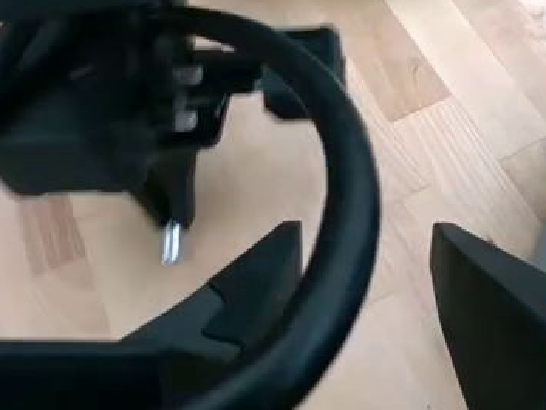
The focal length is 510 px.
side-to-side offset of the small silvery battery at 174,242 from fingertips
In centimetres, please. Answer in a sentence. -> To be in line with the small silvery battery at 174,242, the fingertips should slide 8.9 centimetres left.
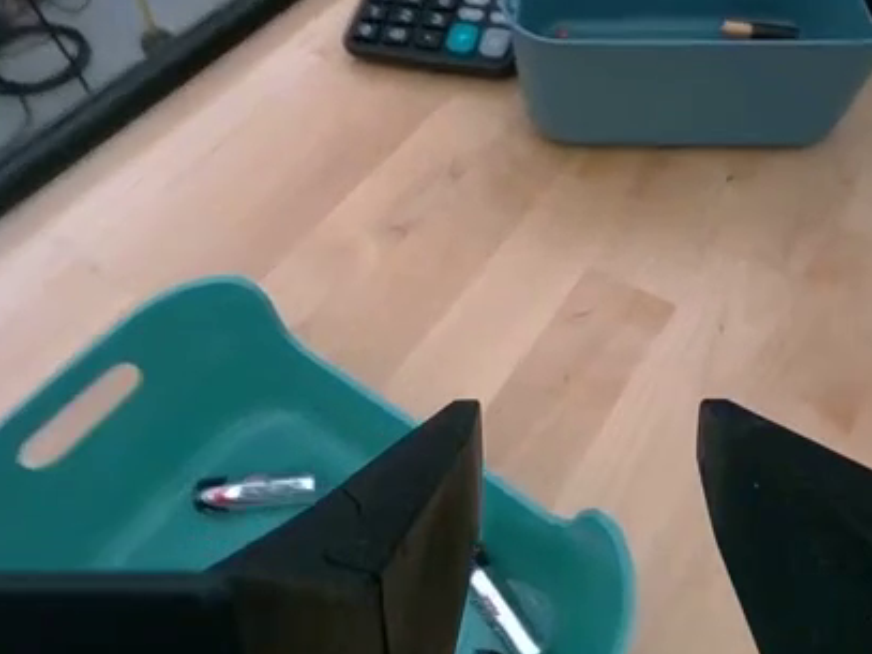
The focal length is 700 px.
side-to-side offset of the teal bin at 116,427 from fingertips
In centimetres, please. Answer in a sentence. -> To be in line with the teal bin at 116,427, the fingertips should slide 16.4 centimetres left.
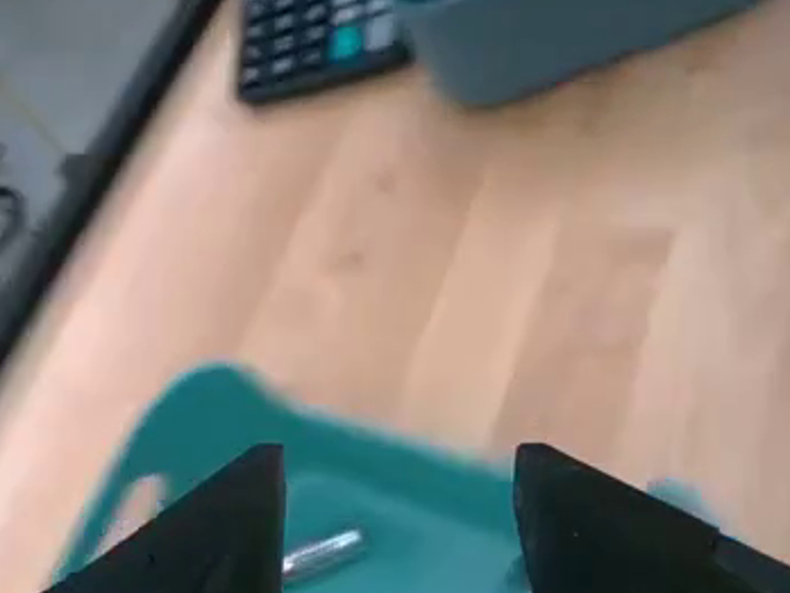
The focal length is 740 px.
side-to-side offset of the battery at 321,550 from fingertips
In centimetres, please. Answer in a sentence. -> To be in line with the battery at 321,550, the fingertips should slide 2.0 centimetres left.
